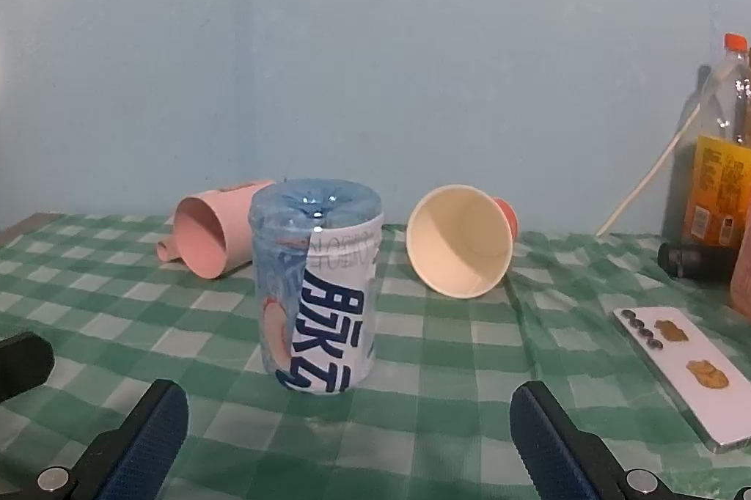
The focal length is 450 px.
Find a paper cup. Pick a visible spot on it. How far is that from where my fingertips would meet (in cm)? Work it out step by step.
Where the fingertips would meet: pixel (354, 392), depth ~ 12.9 cm
Paper cup: pixel (459, 241), depth ~ 37.8 cm
Ahead = object depth - fingertip depth = 37.8 - 12.9 = 24.9 cm
Right of the fingertips ~ 9.1 cm
Down from the fingertips ~ -5.9 cm
Total distance = sqrt(ahead**2 + right**2 + down**2) = sqrt(24.9**2 + 9.1**2 + (-5.9)**2) = 27.2 cm
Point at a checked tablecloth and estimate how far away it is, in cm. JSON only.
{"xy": [427, 451], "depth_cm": 20.5}
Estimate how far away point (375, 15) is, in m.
0.431
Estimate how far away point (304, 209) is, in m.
0.220
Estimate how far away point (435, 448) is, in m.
0.207
